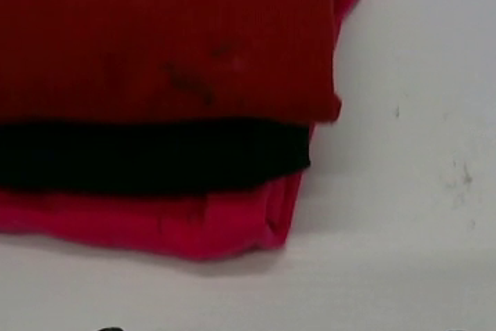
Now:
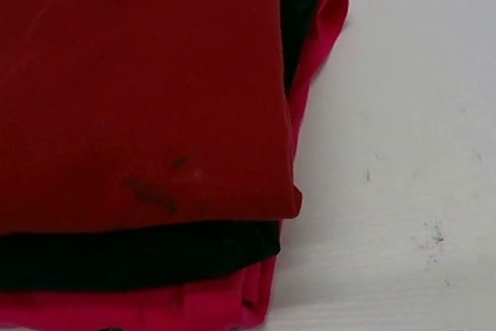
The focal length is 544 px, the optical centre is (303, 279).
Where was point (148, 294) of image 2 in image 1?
[169, 202]
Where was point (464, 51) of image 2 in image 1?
out of view
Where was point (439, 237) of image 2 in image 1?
[468, 178]
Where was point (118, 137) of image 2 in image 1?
[156, 20]
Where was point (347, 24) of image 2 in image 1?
out of view
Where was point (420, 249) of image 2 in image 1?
[447, 188]
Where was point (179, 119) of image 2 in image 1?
[221, 8]
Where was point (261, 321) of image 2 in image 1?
[281, 245]
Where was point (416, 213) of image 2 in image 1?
[444, 153]
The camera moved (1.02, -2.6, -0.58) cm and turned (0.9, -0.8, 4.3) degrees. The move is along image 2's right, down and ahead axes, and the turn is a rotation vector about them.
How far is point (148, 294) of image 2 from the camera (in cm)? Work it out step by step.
In image 1: (169, 202)
Lens distortion: small
Without the rotation = (169, 202) rotated by (-0.9, 0.8, -4.3) degrees = (172, 221)
Parallax in y = 221 - 294 = -73 px
Pixels from centre = 221 - 279 = -58 px
Depth = (focal length * move down - pixels from centre * move ahead) / parallax = (544 * (-2.6) - (-58) * (-0.58)) / (-73) = (-1414.4 - 33.64) / (-73) = -1448.04 / (-73) = 19.8 cm
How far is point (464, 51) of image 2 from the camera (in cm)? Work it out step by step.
In image 1: out of view, so can't triangulate
Depth ≈ 27.7 cm
